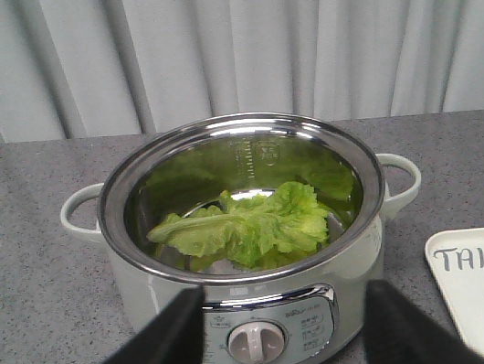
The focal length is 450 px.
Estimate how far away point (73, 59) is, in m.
0.661
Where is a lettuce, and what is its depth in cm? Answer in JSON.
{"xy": [262, 232], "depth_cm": 40.4}
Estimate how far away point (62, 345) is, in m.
0.421
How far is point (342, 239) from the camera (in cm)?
31.9
